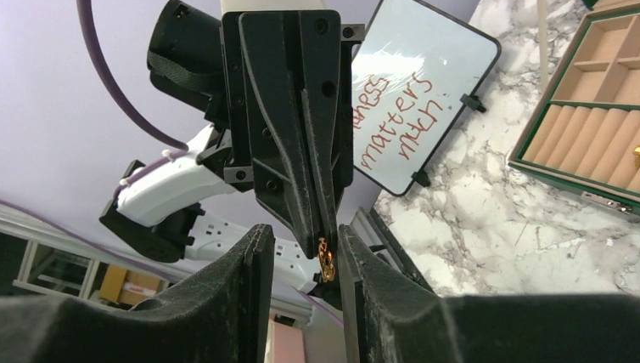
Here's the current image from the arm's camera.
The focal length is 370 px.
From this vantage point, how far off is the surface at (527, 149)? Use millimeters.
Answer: 381 millimeters.
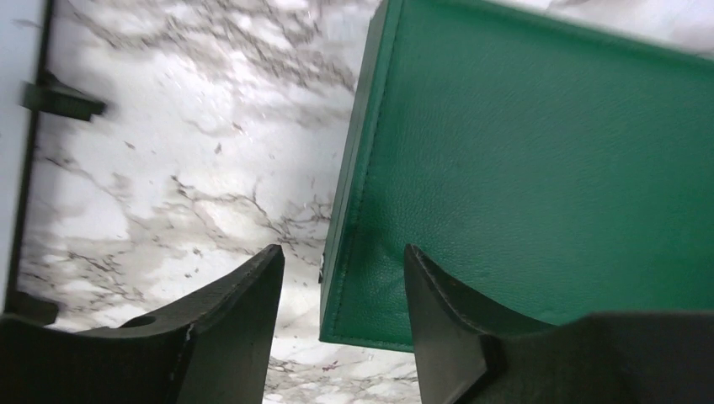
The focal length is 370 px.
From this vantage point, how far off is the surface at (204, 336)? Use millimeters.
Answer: 70 millimeters.
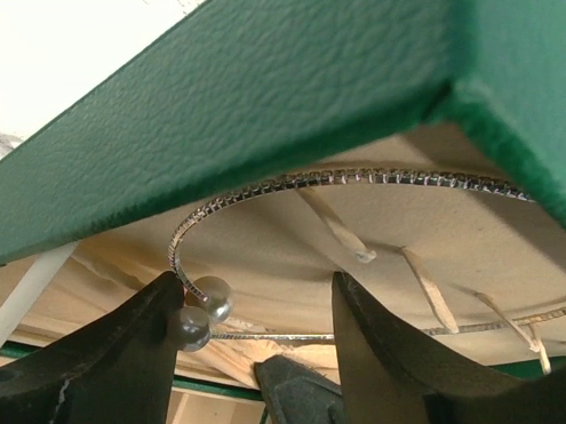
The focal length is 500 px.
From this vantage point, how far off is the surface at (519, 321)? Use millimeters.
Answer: 182 millimeters.
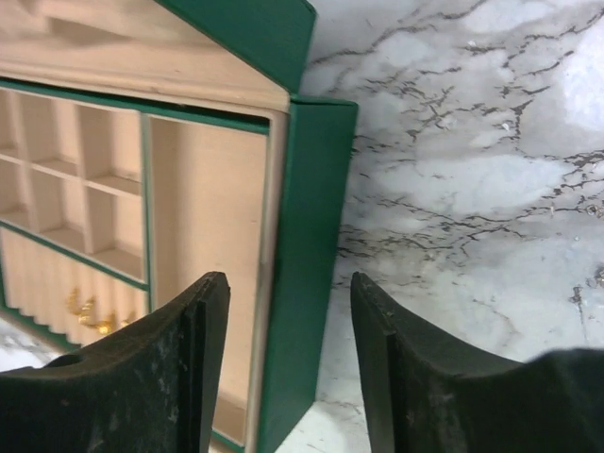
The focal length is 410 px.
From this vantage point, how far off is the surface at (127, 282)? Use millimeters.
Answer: 209 millimeters.
